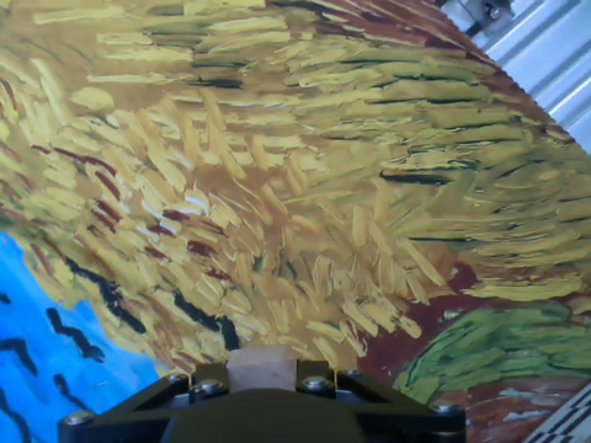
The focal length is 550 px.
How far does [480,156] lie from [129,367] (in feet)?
1.230

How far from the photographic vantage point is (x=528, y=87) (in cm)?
51.9

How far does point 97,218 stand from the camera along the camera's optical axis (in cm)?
50.2

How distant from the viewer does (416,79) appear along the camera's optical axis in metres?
0.514

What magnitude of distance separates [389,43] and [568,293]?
280mm

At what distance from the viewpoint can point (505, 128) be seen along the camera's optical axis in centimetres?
51.7

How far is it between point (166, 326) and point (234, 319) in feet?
0.205

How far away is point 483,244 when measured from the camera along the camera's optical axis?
0.518m

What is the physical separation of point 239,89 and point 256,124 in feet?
0.119

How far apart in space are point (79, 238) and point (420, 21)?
1.209 feet

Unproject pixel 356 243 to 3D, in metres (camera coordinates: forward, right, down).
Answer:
(0.513, 0.056, 0.020)

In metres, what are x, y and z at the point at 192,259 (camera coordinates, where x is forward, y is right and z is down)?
(0.508, -0.095, 0.035)

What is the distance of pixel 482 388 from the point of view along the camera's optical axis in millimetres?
519

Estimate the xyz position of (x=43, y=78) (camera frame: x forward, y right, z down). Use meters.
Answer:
(0.498, -0.229, -0.131)

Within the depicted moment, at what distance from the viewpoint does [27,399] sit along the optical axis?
0.505 metres

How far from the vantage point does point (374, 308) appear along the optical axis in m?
0.515

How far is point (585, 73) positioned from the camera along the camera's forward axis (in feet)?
1.706

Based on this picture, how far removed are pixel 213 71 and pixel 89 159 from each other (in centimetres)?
13.9
